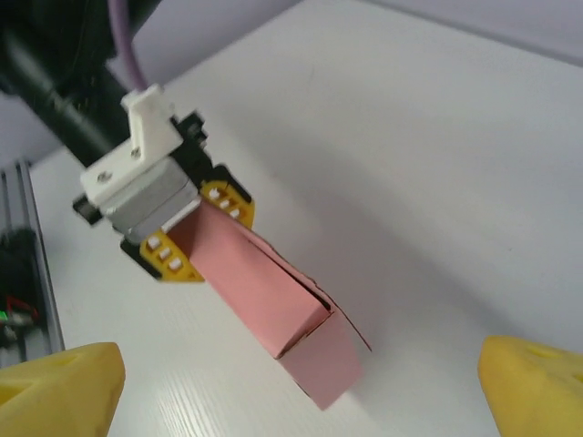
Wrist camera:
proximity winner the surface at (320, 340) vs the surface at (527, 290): the surface at (320, 340)
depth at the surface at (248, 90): 0.599 m
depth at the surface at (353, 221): 0.393 m
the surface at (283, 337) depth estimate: 0.192 m
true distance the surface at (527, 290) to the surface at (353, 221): 0.173 m
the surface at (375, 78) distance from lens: 0.526 m
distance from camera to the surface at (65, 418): 0.073 m
